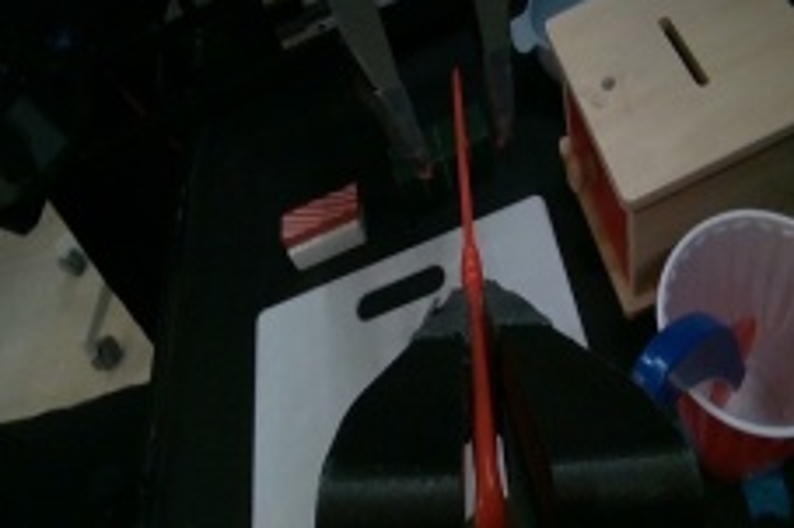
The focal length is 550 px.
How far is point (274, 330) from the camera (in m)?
0.506
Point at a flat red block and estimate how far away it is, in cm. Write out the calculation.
Location: (323, 225)
Edges: (283, 246), (357, 214)
Size in pixels = sqrt((357 - 283)^2 + (246 - 214)^2) = 81 px
Real size: about 7.4 cm
Depth = focal length * real size / size in pixels = 550 * 7.4 / 81 = 50.2 cm
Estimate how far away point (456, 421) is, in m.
0.082
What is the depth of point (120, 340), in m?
1.629
